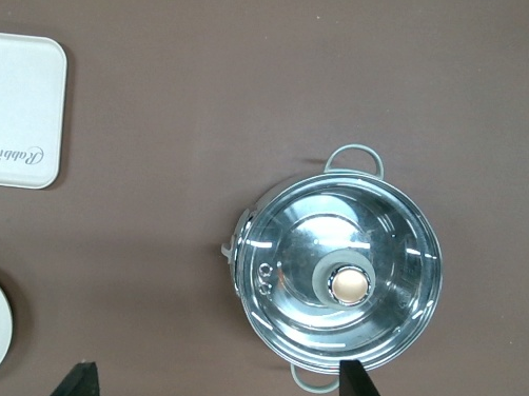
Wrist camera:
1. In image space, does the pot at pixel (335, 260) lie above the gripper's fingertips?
Yes.
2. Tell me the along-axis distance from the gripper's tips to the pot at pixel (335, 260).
10.9 inches.
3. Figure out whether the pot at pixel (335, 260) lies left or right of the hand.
My answer: right.
